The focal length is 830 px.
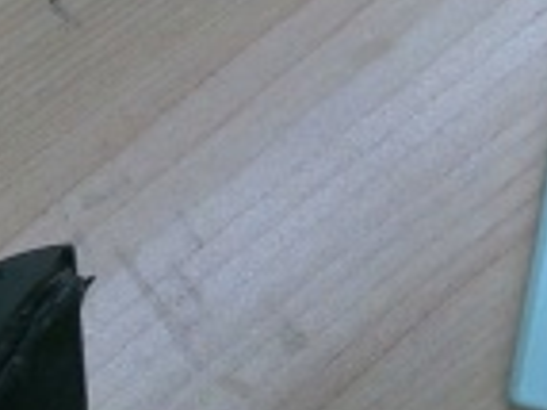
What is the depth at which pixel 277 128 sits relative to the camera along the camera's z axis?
0.192 m

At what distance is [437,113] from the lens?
18.8 cm

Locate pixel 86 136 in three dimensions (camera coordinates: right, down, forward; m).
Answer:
(-0.044, -0.016, 0.198)

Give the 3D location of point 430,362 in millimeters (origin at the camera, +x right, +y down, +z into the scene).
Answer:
(34, 34, 178)

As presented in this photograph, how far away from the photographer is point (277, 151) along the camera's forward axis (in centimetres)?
19.1

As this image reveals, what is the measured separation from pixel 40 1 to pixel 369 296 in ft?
0.353

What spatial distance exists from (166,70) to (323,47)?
0.037 m

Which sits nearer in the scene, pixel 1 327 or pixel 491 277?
pixel 1 327

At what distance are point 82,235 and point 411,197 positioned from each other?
76mm

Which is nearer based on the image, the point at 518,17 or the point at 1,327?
the point at 1,327

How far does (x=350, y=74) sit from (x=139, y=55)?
50 millimetres

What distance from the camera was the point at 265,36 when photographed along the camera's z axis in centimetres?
19.7

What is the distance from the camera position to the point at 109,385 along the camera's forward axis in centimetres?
18.6

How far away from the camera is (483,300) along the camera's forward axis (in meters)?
0.179

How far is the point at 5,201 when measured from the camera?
197 mm

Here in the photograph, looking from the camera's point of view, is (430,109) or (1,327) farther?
(430,109)

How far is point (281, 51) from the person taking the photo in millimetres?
196

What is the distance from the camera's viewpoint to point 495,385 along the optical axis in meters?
0.175

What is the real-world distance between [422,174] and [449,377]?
0.045 metres

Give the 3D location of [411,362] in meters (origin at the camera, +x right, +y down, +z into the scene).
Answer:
(0.030, 0.034, 0.178)

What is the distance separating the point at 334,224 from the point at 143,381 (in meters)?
0.055
